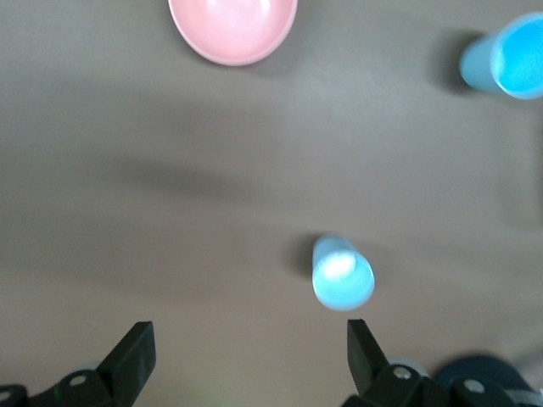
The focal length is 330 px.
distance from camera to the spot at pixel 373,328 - 53.4cm
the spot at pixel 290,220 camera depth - 47.1cm
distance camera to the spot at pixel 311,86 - 41.3cm
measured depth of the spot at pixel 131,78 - 40.9cm
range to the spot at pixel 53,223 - 47.1cm
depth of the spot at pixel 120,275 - 49.9cm
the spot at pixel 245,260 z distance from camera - 49.1cm
